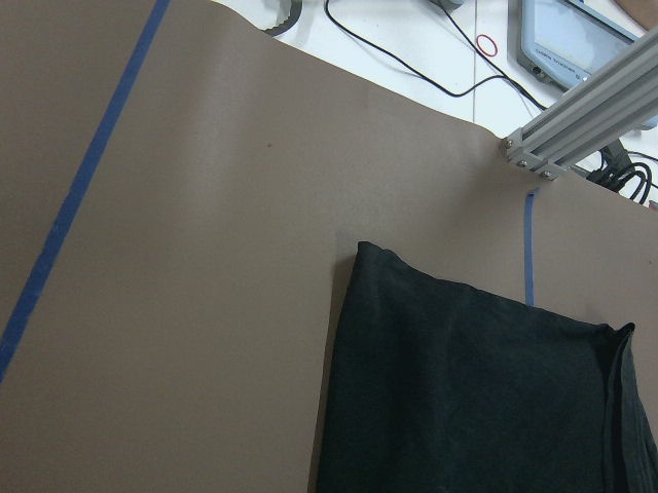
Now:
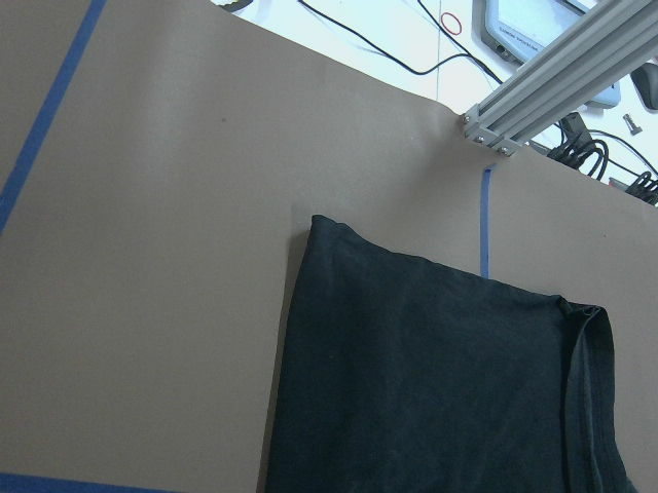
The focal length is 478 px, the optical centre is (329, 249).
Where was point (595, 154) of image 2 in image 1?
[637, 177]
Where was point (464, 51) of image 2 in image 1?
[499, 73]
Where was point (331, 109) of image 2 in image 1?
[374, 133]
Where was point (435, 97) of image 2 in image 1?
[473, 118]
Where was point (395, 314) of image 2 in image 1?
[441, 343]
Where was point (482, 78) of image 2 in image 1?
[518, 99]
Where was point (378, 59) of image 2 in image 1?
[416, 81]
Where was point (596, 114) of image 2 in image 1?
[634, 136]
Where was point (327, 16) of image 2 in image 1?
[365, 40]
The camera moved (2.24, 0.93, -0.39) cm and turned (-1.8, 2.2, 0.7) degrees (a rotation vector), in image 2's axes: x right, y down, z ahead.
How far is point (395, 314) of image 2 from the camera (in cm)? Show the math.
In image 1: (441, 343)
Lens distortion: small
With the camera's turn undone = (441, 343) rotated by (1.8, -2.2, -0.7) degrees = (422, 326)
Shift in x = 422 - 395 = 27 px
Pixels from centre = 422 - 329 = 93 px
Depth = (focal length * move right - pixels from centre * move ahead) / shift = (478 * 2.24 - 93 * (-0.39)) / 27 = (1070.72 - (-36.27)) / 27 = 1106.99 / 27 = 41.0 cm
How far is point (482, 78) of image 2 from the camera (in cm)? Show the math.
In image 1: (518, 99)
Lens distortion: small
With the camera's turn undone = (518, 99) rotated by (1.8, -2.2, -0.7) degrees = (497, 82)
Shift in x = 497 - 482 = 15 px
Pixels from centre = 497 - 329 = 168 px
Depth = (focal length * move right - pixels from centre * move ahead) / shift = (478 * 2.24 - 168 * (-0.39)) / 15 = (1070.72 - (-65.52)) / 15 = 1136.24 / 15 = 75.7 cm
